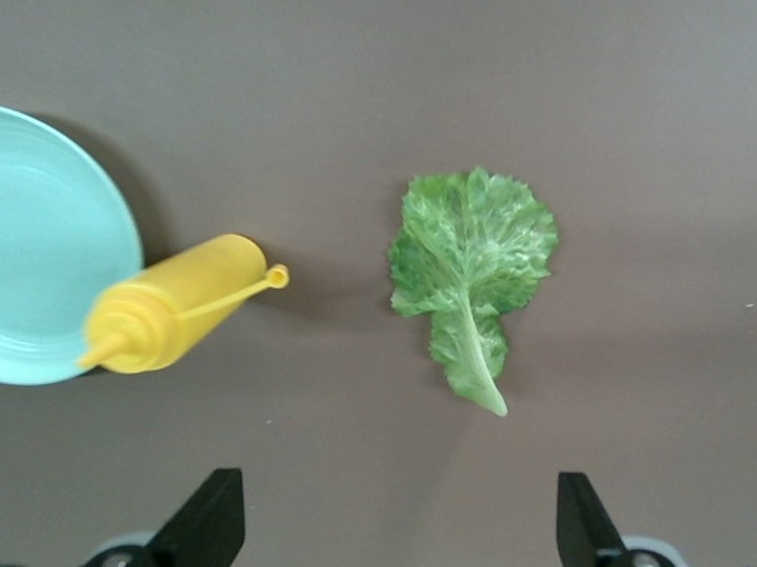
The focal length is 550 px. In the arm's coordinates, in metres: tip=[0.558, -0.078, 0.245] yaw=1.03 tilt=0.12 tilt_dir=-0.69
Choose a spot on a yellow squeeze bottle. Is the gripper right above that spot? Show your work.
Yellow squeeze bottle: pixel (150, 317)
Spot straight below the gripper: (429, 289)
Offset right in the picture ~ -0.129 m
Offset up in the picture ~ 0.021 m, ignoring height (the point only appears below the landing spot because of the viewpoint)
Picture right, in the arm's axes = (cos(yaw), sin(yaw)) = (cos(1.03), sin(1.03)) = (0.515, 0.857)
Picture up, in the arm's axes = (-sin(yaw), cos(yaw)) = (-0.857, 0.515)
Move = offset right * picture right + offset up * picture up = -0.129 * (0.515, 0.857) + 0.021 * (-0.857, 0.515) = (-0.084, -0.100) m
Target = tip + move = (0.558, -0.078) + (-0.084, -0.100) = (0.474, -0.178) m
Distance to move = sqrt((-0.084)**2 + (-0.100)**2) = 0.131 m
Lined up (within 0.02 m)? 0.131 >= 0.02, so no
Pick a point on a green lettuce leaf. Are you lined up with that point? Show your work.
Green lettuce leaf: pixel (474, 243)
Spot straight below the gripper: (429, 289)
Offset right in the picture ~ 0.032 m
Offset up in the picture ~ 0.033 m
Picture right, in the arm's axes = (cos(yaw), sin(yaw)) = (cos(1.03), sin(1.03)) = (0.515, 0.857)
Picture up, in the arm's axes = (-sin(yaw), cos(yaw)) = (-0.857, 0.515)
Move = offset right * picture right + offset up * picture up = 0.032 * (0.515, 0.857) + 0.033 * (-0.857, 0.515) = (-0.012, 0.044) m
Target = tip + move = (0.558, -0.078) + (-0.012, 0.044) = (0.546, -0.034) m
Distance to move = sqrt((-0.012)**2 + 0.044**2) = 0.046 m
Lined up (within 0.02 m)? 0.046 >= 0.02, so no
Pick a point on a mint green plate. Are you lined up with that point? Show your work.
Mint green plate: pixel (59, 229)
Spot straight below the gripper: (429, 289)
Offset right in the picture ~ -0.265 m
Offset up in the picture ~ 0.047 m
Picture right, in the arm's axes = (cos(yaw), sin(yaw)) = (cos(1.03), sin(1.03)) = (0.515, 0.857)
Picture up, in the arm's axes = (-sin(yaw), cos(yaw)) = (-0.857, 0.515)
Move = offset right * picture right + offset up * picture up = -0.265 * (0.515, 0.857) + 0.047 * (-0.857, 0.515) = (-0.177, -0.203) m
Target = tip + move = (0.558, -0.078) + (-0.177, -0.203) = (0.381, -0.281) m
Distance to move = sqrt((-0.177)**2 + (-0.203)**2) = 0.269 m
Lined up (within 0.02 m)? 0.269 >= 0.02, so no
